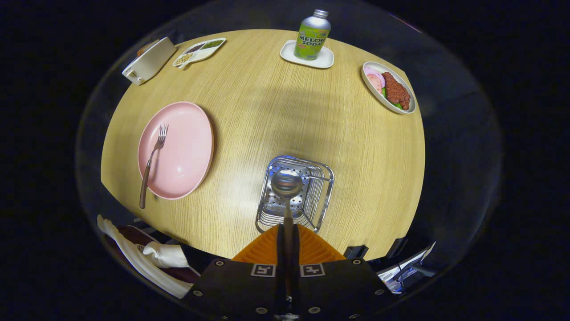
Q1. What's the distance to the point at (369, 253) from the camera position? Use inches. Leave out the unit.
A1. 10.3

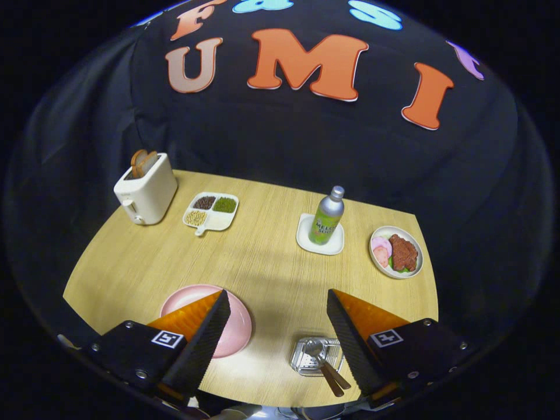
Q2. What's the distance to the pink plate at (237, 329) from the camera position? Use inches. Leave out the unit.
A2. 12.0

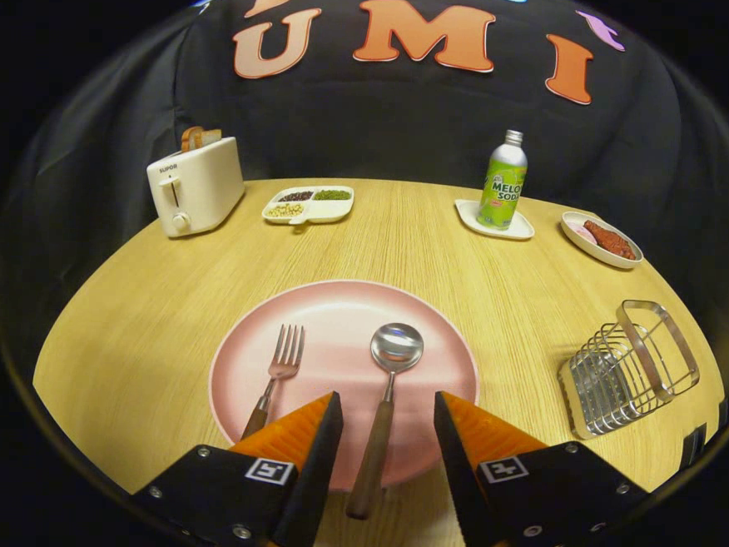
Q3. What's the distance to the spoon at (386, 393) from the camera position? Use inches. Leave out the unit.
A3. 7.1

